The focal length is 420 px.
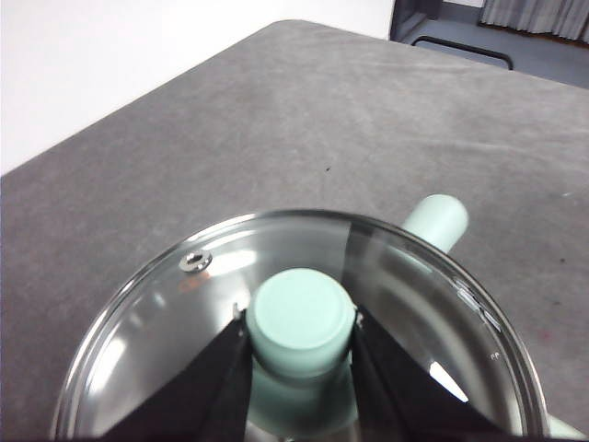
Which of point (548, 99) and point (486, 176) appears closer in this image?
point (486, 176)

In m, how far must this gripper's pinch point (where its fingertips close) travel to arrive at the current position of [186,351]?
0.060

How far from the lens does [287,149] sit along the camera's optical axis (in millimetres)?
489

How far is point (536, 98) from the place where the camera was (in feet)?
1.935

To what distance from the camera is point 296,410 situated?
11.4cm

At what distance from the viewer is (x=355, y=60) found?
658 mm

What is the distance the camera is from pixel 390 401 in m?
0.081

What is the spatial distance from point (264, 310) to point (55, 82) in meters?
0.462

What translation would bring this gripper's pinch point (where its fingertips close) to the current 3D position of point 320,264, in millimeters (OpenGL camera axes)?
(8, 8, -48)

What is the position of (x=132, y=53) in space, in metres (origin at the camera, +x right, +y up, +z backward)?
(-0.211, 0.209, -0.525)

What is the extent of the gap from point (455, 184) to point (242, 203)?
228 mm

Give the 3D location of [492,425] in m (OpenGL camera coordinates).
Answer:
(0.032, -0.034, -0.069)

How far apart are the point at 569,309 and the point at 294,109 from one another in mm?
379

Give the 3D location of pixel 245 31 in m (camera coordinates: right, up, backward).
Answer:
(-0.094, 0.316, -0.699)

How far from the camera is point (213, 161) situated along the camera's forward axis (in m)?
0.467

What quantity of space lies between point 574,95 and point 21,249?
707 millimetres

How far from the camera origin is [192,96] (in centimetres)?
56.6

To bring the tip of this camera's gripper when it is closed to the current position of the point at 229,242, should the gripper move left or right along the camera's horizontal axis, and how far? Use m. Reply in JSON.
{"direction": "left", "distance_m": 0.032}

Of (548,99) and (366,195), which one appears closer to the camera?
(366,195)

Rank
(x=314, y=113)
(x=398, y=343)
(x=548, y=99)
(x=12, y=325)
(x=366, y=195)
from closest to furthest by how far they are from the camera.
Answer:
(x=398, y=343), (x=12, y=325), (x=366, y=195), (x=314, y=113), (x=548, y=99)

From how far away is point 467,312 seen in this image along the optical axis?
6.55 inches

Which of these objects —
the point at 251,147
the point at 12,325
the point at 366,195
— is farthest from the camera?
the point at 251,147

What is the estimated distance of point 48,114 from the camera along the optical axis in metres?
0.460

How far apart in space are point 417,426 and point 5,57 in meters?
0.489

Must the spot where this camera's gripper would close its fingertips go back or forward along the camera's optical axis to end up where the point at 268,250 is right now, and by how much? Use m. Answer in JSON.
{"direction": "forward", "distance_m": 0.052}

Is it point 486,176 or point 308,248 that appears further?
point 486,176

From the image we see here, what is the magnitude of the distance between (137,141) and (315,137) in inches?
8.21
